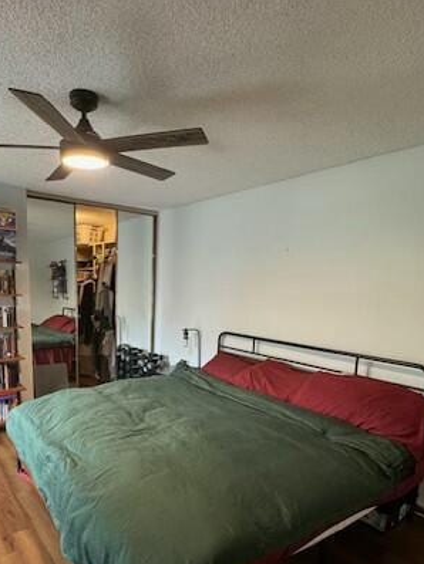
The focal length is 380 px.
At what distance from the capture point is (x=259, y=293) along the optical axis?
12.2 ft

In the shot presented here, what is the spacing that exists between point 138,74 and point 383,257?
2030 millimetres

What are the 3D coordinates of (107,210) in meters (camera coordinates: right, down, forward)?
(-1.31, -0.82, 4.71)

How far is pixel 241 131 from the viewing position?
2509 millimetres

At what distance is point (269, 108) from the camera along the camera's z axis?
2.23 m

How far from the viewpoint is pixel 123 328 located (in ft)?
17.1

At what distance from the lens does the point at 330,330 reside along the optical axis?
317 cm

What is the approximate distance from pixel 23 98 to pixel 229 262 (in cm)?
275

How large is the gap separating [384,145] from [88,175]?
222 centimetres

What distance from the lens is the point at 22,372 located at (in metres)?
3.61

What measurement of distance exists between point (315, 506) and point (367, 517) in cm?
98

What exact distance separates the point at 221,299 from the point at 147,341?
4.91 ft

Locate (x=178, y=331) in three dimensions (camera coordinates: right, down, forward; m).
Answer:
(-0.43, 0.65, 4.63)

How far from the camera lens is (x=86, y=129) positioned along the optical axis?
1.88 m

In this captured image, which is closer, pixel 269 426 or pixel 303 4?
pixel 303 4

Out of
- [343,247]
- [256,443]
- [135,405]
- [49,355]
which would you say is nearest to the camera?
[256,443]

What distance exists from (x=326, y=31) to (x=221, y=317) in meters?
2.80

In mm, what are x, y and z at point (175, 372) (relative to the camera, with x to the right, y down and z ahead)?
(-351, 878, 3440)

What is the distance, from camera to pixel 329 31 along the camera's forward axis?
1.65 m

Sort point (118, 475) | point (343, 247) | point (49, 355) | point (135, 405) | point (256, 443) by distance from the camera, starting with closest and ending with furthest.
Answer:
point (118, 475)
point (256, 443)
point (135, 405)
point (343, 247)
point (49, 355)

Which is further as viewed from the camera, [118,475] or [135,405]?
[135,405]

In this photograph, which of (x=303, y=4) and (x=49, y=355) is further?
(x=49, y=355)

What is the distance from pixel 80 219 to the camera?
4.52 meters
